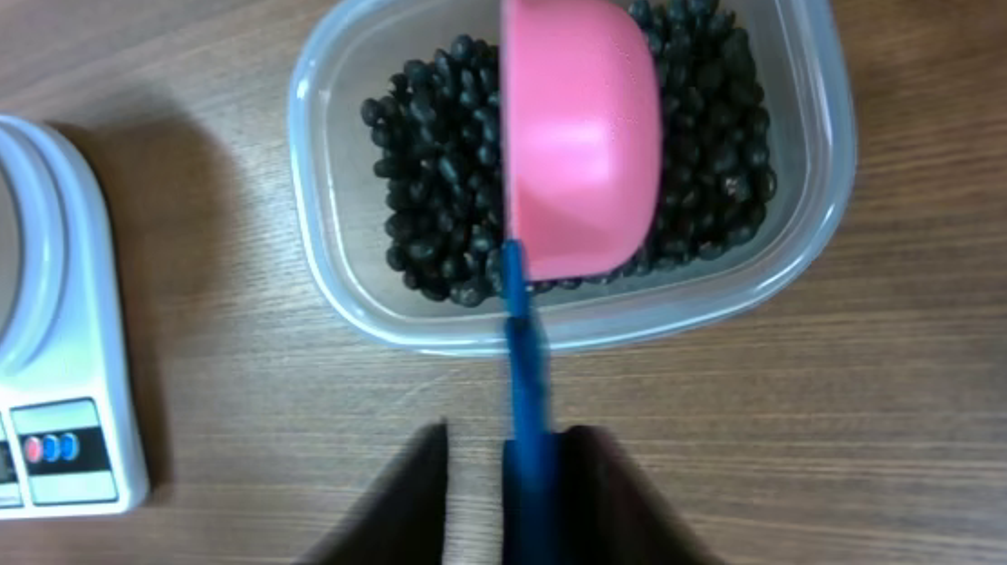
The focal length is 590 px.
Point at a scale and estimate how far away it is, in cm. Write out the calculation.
Position in the image: (40, 431)
Endpoints: (45, 127), (45, 517)
Apparent span = 517 - 127 = 390 px
Physical span ≈ 20.8 cm
Distance from the camera = focal length · physical span / apparent span = 590 · 20.8 / 390 = 31.5 cm
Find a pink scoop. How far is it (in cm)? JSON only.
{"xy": [580, 86], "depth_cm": 15.0}
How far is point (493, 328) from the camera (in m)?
0.170
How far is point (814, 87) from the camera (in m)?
0.144
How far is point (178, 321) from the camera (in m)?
0.302
